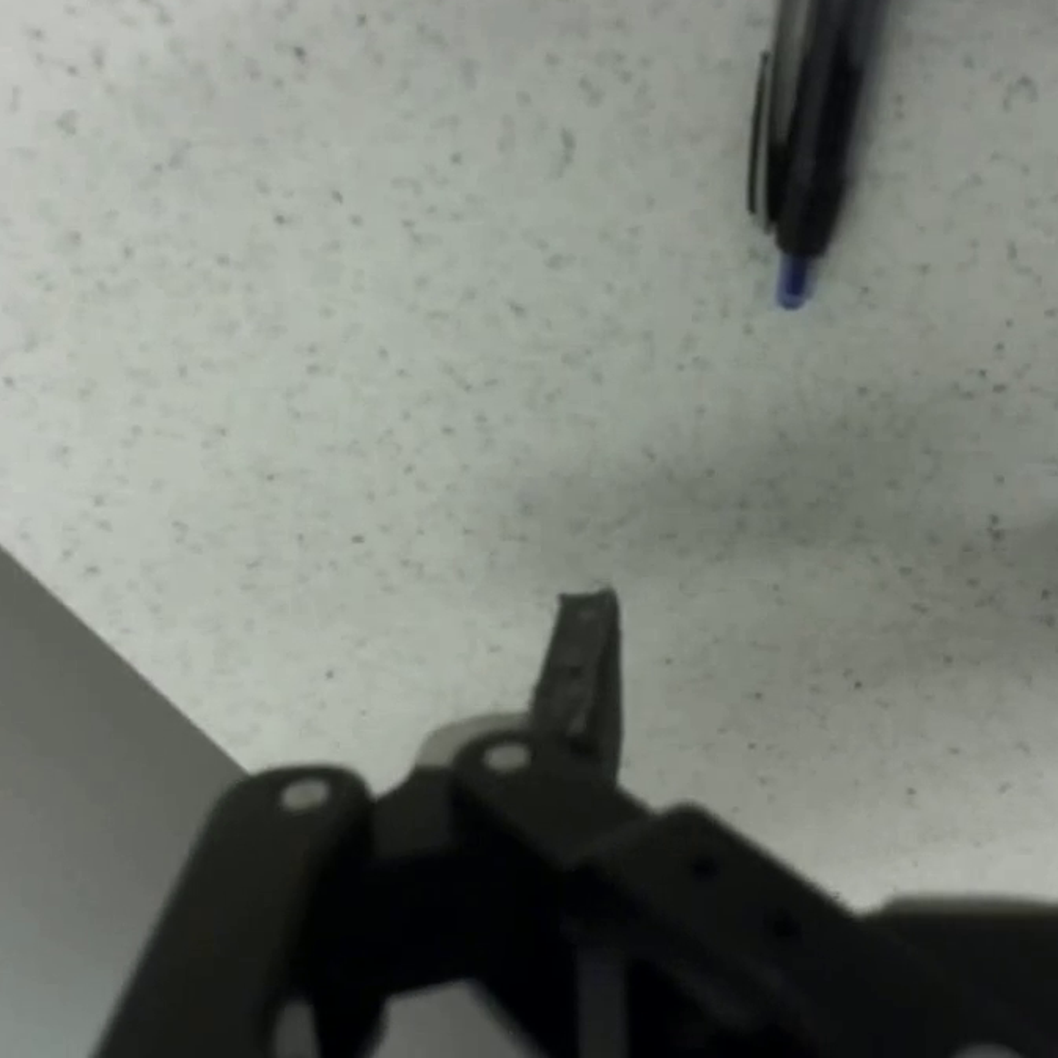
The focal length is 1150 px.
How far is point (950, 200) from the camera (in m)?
0.18
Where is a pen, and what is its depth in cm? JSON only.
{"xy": [813, 62], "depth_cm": 15.7}
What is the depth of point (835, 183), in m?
0.17
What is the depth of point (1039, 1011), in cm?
8.5
